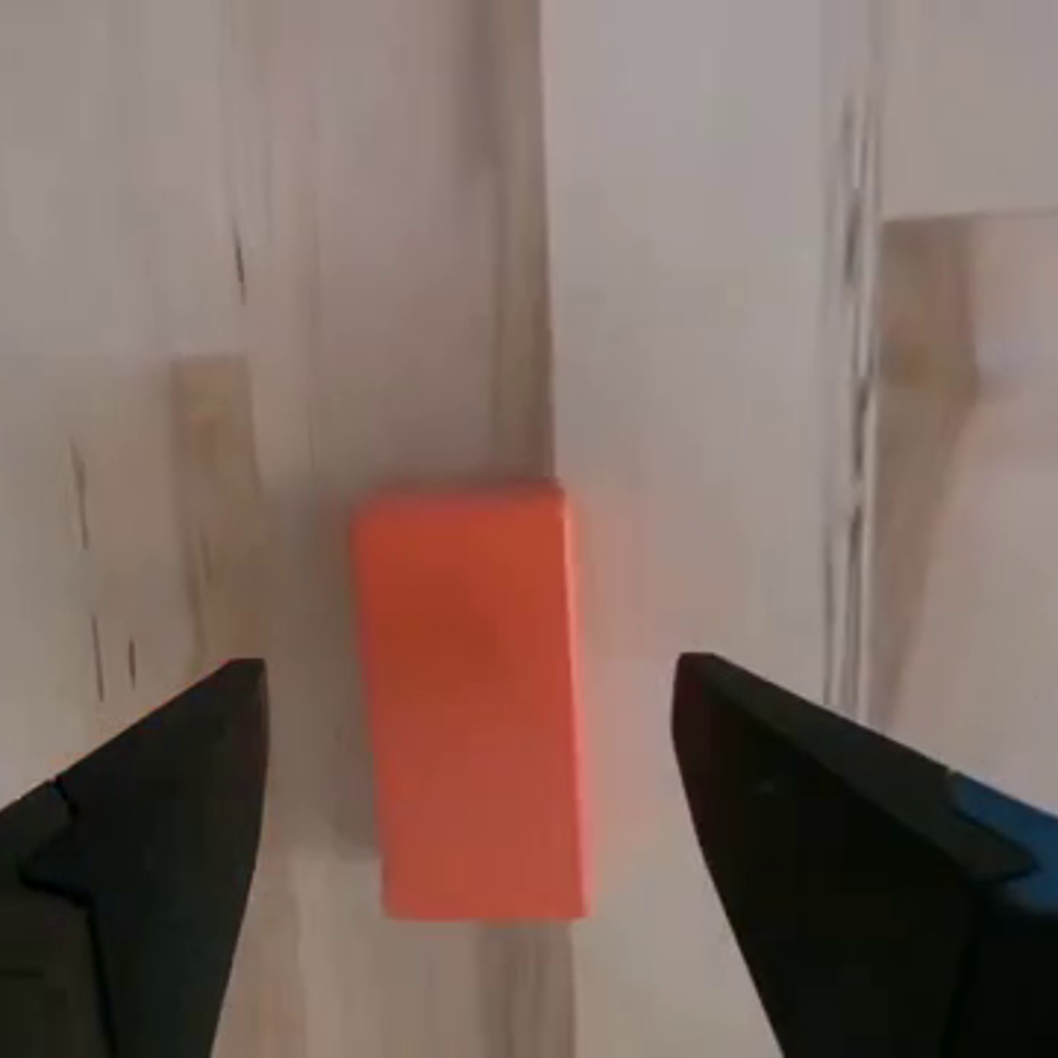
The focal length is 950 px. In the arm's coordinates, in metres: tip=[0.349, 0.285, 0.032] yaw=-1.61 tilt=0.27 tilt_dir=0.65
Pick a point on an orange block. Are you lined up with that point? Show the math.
Orange block: pixel (462, 700)
Going straight down, the gripper lands at: (495, 649)
Gap right in the picture ~ -0.005 m
Gap up in the picture ~ -0.007 m
Picture right, in the arm's axes = (cos(yaw), sin(yaw)) = (cos(-1.61), sin(-1.61)) = (-0.039, -0.999)
Picture up, in the arm's axes = (-sin(yaw), cos(yaw)) = (0.999, -0.039)
Move = gap right * picture right + gap up * picture up = -0.005 * (-0.039, -0.999) + (-0.007) * (0.999, -0.039) = (-0.007, 0.005) m
Target = tip + move = (0.349, 0.285) + (-0.007, 0.005) = (0.342, 0.290) m
Distance to move = sqrt((-0.007)**2 + 0.005**2) = 0.009 m
Lined up (within 0.02 m)? 0.009 < 0.02, so yes
